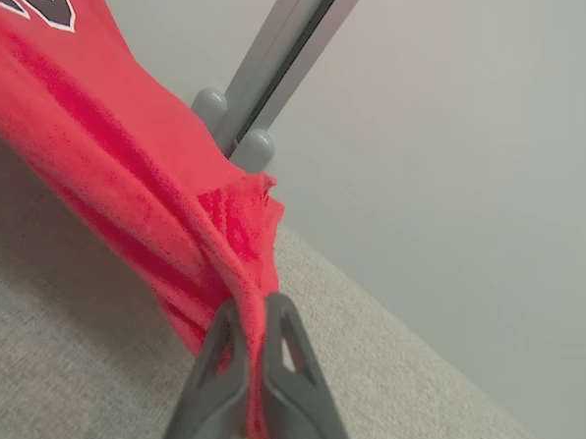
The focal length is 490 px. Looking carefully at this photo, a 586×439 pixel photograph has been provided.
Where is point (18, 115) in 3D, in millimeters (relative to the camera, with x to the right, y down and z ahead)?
(-76, -29, 129)

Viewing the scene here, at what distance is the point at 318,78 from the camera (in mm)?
519

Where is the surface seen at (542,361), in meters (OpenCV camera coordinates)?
(0.277, 0.161, 0.557)

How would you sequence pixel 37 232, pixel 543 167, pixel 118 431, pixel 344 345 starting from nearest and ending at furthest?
pixel 118 431 → pixel 37 232 → pixel 344 345 → pixel 543 167

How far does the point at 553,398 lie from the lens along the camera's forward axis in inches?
22.51

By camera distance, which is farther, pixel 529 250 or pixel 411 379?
pixel 529 250

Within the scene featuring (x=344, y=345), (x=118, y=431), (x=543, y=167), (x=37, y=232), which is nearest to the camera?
(x=118, y=431)

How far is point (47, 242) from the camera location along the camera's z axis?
146mm

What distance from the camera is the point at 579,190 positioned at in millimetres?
473

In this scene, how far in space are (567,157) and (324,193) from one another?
0.776 feet

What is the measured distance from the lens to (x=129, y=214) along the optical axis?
0.12 meters

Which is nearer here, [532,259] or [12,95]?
[12,95]

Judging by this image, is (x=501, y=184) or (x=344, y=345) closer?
(x=344, y=345)

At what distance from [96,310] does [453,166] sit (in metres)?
0.43

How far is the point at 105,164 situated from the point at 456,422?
0.19 metres

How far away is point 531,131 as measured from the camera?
0.47 m

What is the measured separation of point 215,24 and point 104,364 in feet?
1.54

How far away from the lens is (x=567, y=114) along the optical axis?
1.484 feet

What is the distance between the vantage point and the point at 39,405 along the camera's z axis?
0.369ft

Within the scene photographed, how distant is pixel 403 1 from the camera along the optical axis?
462mm

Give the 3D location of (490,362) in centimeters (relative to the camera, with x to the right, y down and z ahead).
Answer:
(23.1, 17.1, 58.3)

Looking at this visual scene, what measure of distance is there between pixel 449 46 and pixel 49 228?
1.349ft

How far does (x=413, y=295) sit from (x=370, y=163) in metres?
0.17
